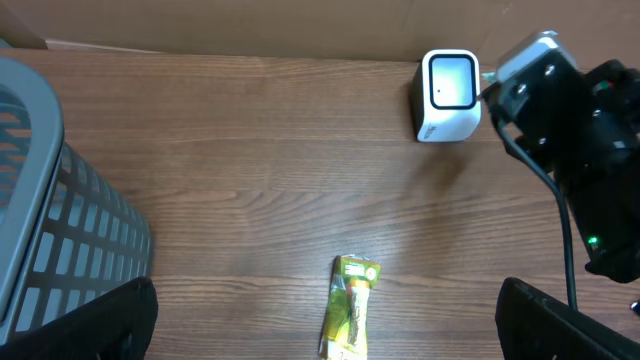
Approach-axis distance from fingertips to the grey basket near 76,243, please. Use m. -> Estimated 0.139 m.
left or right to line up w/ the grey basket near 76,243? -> Left, judging by the image.
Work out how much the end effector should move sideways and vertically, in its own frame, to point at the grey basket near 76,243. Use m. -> Go 0.198 m to the left and 0.087 m down.
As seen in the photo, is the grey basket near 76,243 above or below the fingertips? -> In the photo, the grey basket near 76,243 is above the fingertips.
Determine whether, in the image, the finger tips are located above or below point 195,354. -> In the image, the finger tips are above point 195,354.
